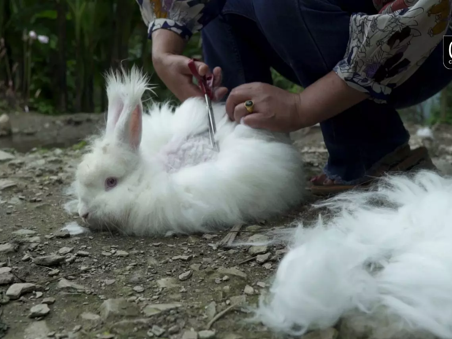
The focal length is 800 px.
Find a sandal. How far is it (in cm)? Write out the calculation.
Pixel: (378, 170)
Edges: (311, 191), (429, 155)
Size in the image = sqrt((429 - 311)**2 + (191 - 155)**2) = 123 px
Physical size ~ 19.1 cm
Depth = focal length * physical size / size in the image = 800 * 19.1 / 123 = 124.2 cm
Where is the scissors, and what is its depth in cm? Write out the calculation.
Pixel: (209, 97)
Edges: (197, 59), (219, 151)
Size in the image = sqrt((219 - 197)**2 + (151 - 59)**2) = 95 px
Physical size ~ 14.1 cm
Depth = focal length * physical size / size in the image = 800 * 14.1 / 95 = 118.7 cm
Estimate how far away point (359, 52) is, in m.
1.069
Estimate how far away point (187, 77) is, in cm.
120.8
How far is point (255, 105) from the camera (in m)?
1.137
